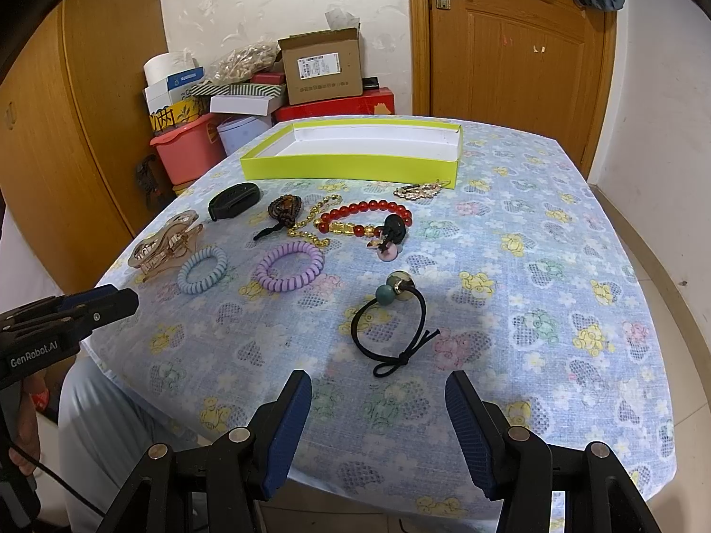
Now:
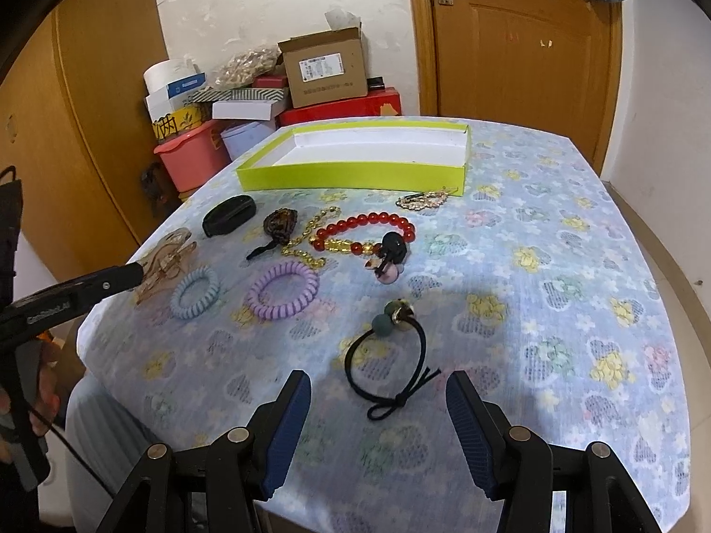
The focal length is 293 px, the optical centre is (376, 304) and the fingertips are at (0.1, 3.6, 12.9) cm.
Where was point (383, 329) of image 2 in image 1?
[386, 298]
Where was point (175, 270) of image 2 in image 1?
[182, 249]
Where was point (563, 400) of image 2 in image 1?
[549, 363]
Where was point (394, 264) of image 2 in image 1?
[394, 243]
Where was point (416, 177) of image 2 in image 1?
[411, 170]
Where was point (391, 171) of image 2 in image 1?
[388, 164]
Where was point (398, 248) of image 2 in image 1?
[399, 228]
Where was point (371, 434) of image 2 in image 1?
[377, 390]
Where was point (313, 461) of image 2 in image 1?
[323, 415]
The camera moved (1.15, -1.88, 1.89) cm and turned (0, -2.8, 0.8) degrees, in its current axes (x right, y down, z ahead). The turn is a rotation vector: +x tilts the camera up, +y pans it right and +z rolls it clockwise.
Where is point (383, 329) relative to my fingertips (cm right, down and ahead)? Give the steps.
Same point in image 1: (386, 298)
Lens distortion: small
With the camera's turn undone = (386, 298) rotated by (0, 2.8, -0.8) degrees = (400, 298)
Parallax in y = 298 − 329 = -31 px
Pixels from centre = 298 − 304 = -6 px
Depth = (focal length × move down − pixels from centre × move ahead) ÷ parallax = (293 × (-1.88) − (-6) × 1.89) ÷ (-31) = (-550.84 − (-11.34)) ÷ (-31) = -539.5 ÷ (-31) = 17.4 cm
Right of the camera = (x − centre x) × depth ÷ focal length = (383 − 376) × 17.4 ÷ 293 = 0.4 cm
Down from the camera = (y − centre y) × depth ÷ focal length = (329 − 304) × 17.4 ÷ 293 = 1.5 cm
From the fingertips = (right, down, depth) − fingertips = (0.4, 1.5, 17.4) − (0.1, 3.6, 12.9) = (0.3, -2.1, 4.5) cm
Is that point where the fingertips would close? no
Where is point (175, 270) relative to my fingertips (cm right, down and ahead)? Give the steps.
Same point in image 1: (182, 249)
Lens distortion: too large to triangulate
Estimated depth ≈ 22.7 cm
Right of the camera ≈ -18.9 cm
Down from the camera ≈ -3.2 cm
From the fingertips = (right, down, depth) − fingertips = (-18.9, -3.2, 22.7) − (0.1, 3.6, 12.9) = (-19.0, -6.8, 9.8) cm
Is that point where the fingertips would close? no
